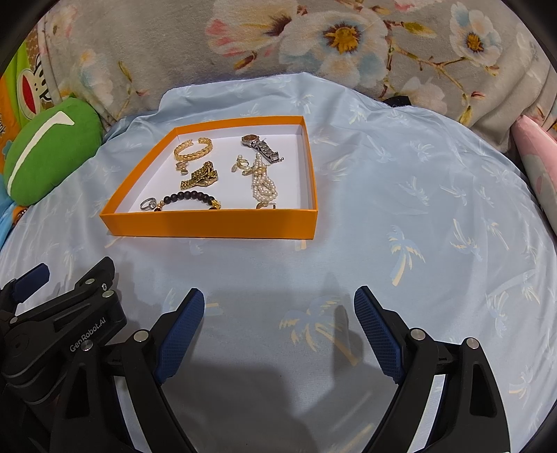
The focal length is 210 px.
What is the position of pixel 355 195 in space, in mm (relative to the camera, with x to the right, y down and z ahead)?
(74, -38, 199)

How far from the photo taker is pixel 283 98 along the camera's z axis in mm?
324

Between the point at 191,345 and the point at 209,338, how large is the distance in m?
0.013

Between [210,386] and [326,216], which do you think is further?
[326,216]

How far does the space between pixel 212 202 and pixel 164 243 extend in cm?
5.9

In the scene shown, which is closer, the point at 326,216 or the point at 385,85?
the point at 326,216

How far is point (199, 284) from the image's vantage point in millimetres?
144

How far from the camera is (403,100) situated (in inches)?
13.93

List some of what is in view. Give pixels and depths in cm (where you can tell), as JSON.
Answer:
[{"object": "silver watch", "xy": [263, 145], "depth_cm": 25.8}, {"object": "floral blanket", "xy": [347, 45]}, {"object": "black bead bracelet", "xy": [188, 195]}, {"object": "silver ring", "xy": [148, 203]}, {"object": "pearl strand", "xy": [263, 184]}, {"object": "orange tray", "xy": [209, 225], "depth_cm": 16.0}]

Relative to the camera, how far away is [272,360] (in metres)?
0.110

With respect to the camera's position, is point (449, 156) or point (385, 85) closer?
point (449, 156)

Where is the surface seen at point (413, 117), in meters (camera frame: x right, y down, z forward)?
(0.240, -0.211, 0.292)

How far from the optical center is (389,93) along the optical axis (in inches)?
14.01

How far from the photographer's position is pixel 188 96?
1.078ft

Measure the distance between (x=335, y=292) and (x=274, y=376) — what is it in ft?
0.221

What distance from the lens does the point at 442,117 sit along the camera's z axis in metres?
0.322

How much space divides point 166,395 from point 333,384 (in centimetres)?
9.9

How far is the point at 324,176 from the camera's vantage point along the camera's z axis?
0.218 m
